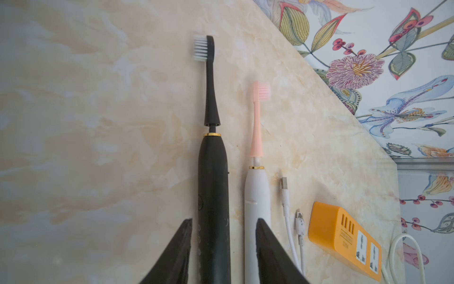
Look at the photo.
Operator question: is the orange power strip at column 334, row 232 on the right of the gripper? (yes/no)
yes
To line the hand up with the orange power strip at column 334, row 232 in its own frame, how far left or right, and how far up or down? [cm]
right 12.8 cm, down 8.6 cm
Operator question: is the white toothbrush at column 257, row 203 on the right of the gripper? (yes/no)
yes
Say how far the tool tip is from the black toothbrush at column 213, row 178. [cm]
3.3 cm
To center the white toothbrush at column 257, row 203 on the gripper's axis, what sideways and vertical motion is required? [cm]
right 2.9 cm, down 2.2 cm
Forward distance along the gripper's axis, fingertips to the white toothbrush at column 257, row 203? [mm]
37 mm
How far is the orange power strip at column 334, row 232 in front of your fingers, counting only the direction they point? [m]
0.056 m
